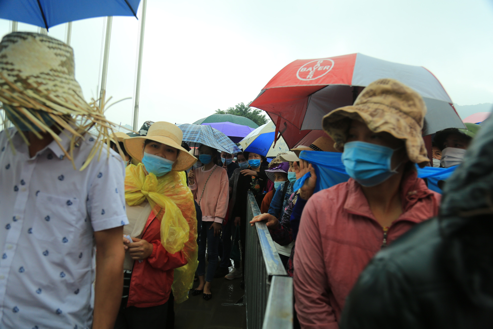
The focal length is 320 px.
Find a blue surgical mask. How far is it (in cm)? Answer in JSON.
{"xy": [367, 162], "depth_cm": 82.4}
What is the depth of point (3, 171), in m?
0.75
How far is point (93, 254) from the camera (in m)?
0.82
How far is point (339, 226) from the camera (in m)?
0.81
